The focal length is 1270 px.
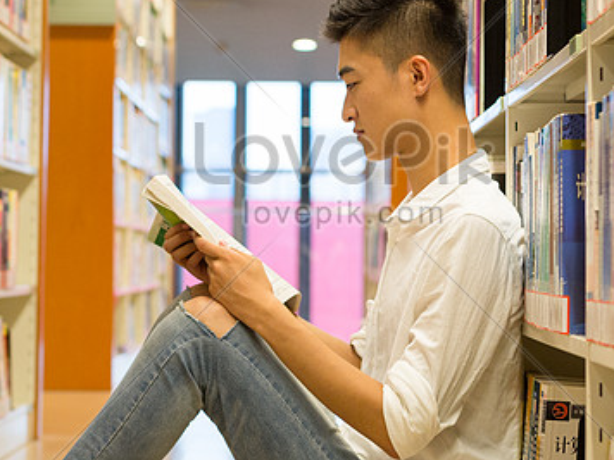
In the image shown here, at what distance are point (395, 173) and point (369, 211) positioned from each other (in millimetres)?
2975

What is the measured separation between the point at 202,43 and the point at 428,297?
9.57 metres

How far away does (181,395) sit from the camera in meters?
1.82

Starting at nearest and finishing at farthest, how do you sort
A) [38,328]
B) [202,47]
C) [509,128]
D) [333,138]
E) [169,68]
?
[509,128] → [38,328] → [333,138] → [169,68] → [202,47]

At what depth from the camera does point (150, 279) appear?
27.7ft

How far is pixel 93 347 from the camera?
5.70 meters

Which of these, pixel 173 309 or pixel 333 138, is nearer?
pixel 173 309

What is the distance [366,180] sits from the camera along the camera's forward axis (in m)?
6.59

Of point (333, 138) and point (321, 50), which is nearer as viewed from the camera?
point (333, 138)

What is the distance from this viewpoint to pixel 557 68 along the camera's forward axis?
171 centimetres

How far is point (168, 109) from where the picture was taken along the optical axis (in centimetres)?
890

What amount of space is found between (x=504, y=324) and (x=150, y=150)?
622cm

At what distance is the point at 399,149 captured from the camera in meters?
2.10

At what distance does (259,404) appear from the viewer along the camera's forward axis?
5.89ft

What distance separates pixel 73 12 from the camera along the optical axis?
222 inches

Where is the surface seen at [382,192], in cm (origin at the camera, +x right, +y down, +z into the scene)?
(38, -19, 640)

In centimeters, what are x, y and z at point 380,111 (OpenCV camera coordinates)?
(12, -19, 206)

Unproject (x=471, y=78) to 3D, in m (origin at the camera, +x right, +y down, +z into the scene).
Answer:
(0.34, -0.32, 2.63)

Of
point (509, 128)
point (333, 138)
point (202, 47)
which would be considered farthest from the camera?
point (202, 47)

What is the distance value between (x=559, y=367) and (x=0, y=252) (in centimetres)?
226

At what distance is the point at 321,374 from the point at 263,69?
10.6 meters

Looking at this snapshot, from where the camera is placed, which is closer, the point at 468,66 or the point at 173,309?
the point at 173,309

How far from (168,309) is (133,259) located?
5.51 metres
